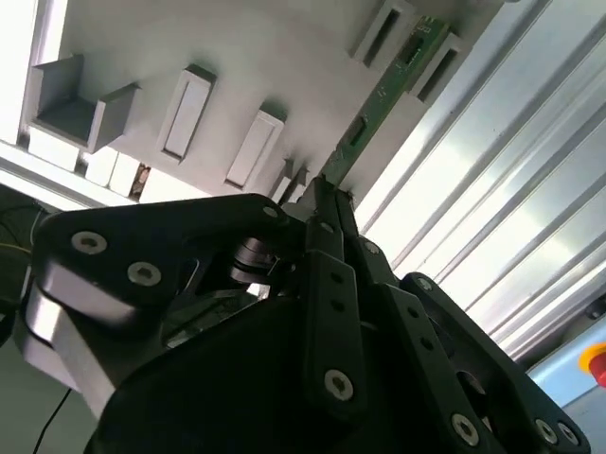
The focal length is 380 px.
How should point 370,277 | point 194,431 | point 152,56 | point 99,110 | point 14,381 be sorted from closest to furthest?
point 194,431 < point 370,277 < point 99,110 < point 152,56 < point 14,381

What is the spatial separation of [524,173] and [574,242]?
7.8 cm

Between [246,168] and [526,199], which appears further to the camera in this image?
[526,199]

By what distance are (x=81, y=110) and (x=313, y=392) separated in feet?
0.761

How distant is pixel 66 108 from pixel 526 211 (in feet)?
1.018

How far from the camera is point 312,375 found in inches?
2.53

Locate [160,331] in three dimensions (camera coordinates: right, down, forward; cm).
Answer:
(-2.9, 2.2, 7.5)

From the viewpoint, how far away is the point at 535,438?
0.078m

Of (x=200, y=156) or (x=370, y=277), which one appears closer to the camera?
(x=370, y=277)

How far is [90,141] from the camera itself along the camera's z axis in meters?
0.203

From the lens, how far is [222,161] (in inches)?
9.74

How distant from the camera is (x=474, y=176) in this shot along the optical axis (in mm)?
256

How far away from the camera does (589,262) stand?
0.949 feet

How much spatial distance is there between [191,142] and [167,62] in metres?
0.048

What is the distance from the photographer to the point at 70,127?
0.210m

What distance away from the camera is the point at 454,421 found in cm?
6.7

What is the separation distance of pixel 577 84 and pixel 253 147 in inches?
7.84

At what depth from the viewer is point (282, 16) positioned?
20.3 centimetres

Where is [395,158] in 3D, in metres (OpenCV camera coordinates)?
(0.063, -0.044, 0.251)

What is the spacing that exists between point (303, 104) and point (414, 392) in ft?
0.616

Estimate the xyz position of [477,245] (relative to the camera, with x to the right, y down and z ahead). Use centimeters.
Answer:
(13.5, 1.6, 28.5)

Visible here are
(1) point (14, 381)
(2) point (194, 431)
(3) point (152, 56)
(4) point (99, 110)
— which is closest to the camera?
(2) point (194, 431)

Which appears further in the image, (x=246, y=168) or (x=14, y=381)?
(x=14, y=381)
